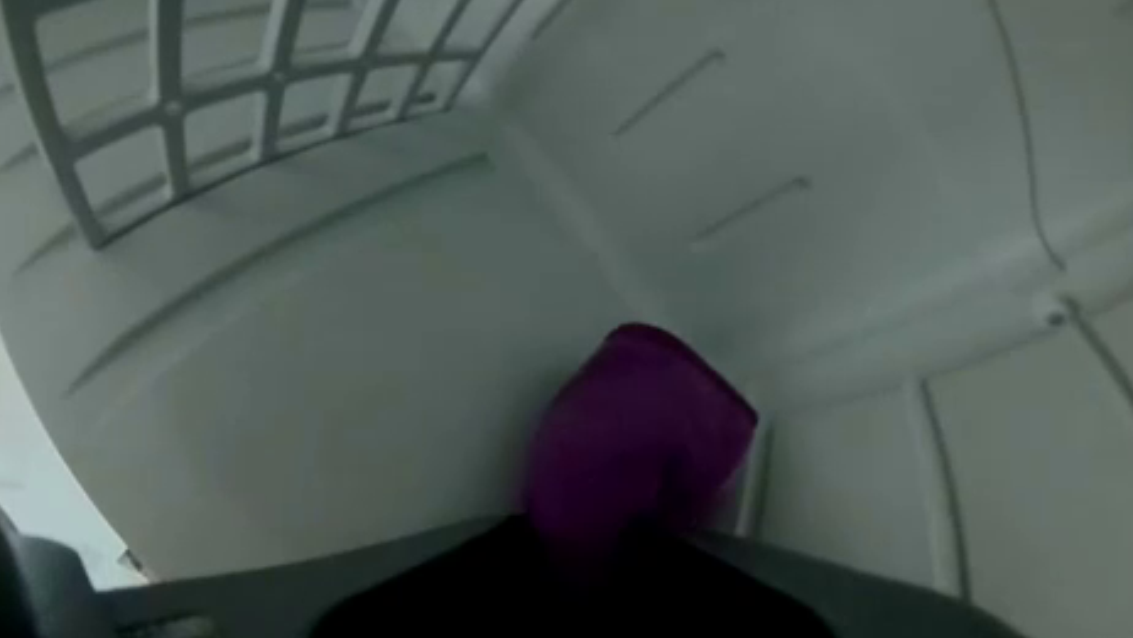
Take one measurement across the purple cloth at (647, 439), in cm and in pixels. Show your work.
True size ≈ 7.2 cm
Opposite edges: (551, 547), (712, 368)
Apparent size = √((712 - 551)² + (547 - 368)²) = 241 px
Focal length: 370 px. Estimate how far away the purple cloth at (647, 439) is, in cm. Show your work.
Depth = focal length × true size / apparent size = 370 × 7.2 / 241 = 11.1 cm
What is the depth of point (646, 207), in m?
0.165
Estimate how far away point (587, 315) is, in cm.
16.4
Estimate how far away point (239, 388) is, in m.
0.074
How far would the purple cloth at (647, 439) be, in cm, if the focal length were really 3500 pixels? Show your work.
Depth = focal length × true size / apparent size = 3500 × 7.2 / 241 = 104.6 cm
